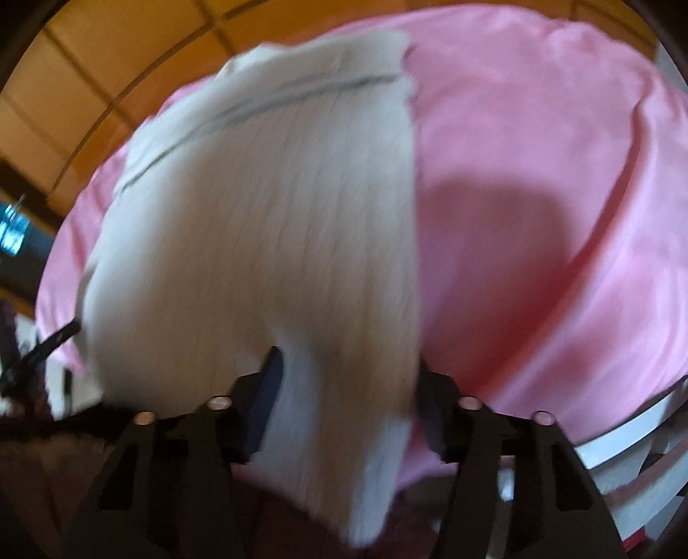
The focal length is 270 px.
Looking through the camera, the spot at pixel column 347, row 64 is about 7.5 inches away.
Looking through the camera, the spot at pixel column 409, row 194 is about 5.0 inches away.
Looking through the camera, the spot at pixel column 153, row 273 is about 6.5 inches away.
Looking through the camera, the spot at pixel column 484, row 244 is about 4.3 inches away.
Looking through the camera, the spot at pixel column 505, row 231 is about 4.2 inches away.
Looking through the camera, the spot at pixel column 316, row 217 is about 5.5 inches away.
